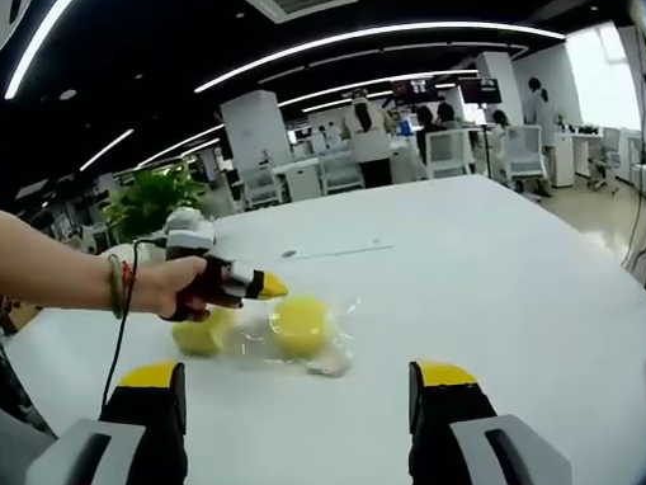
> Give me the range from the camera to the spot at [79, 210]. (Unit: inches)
Close to 159.5 inches.
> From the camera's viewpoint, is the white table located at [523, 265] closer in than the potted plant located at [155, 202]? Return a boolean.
true
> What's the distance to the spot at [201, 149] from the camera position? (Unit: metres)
5.259 metres from the camera.
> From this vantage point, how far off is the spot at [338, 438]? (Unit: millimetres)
The camera is 202 millimetres from the spot at [338, 438].
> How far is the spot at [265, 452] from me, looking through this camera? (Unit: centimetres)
I'd say 19.5 centimetres.
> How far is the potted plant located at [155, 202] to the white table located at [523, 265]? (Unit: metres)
My estimate is 0.943 metres.
